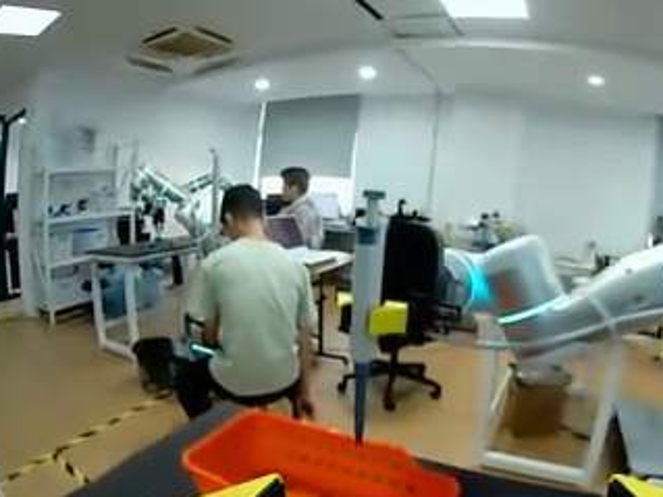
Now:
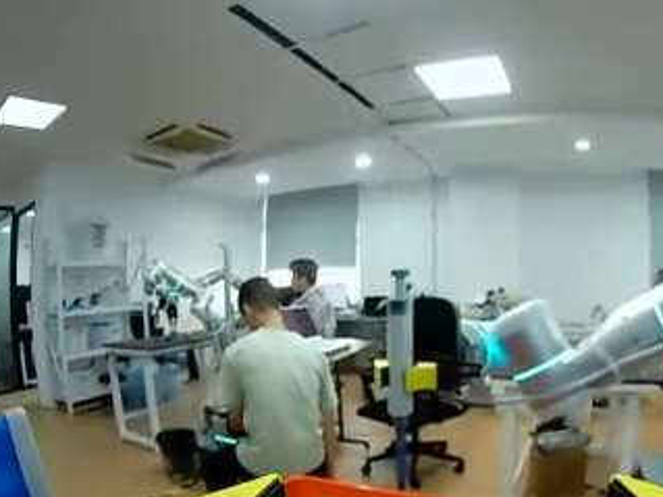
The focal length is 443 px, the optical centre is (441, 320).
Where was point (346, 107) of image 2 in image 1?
[353, 16]
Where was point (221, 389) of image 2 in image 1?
[197, 301]
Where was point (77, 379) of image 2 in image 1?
[60, 287]
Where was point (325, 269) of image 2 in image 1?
[317, 178]
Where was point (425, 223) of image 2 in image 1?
[425, 139]
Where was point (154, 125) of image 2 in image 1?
[153, 29]
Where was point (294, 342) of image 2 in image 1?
[275, 254]
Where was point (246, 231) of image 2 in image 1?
[241, 136]
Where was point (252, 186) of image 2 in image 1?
[251, 91]
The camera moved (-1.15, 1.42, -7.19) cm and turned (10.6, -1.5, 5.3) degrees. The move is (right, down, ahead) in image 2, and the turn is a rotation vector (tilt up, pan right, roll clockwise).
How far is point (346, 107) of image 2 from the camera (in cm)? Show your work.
Same point in image 1: (353, 16)
Lens distortion: too large to triangulate
Estimated depth ≈ 331.6 cm
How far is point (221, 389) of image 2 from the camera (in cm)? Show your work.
Same point in image 1: (197, 301)
Lens distortion: too large to triangulate
Estimated depth ≈ 152.8 cm
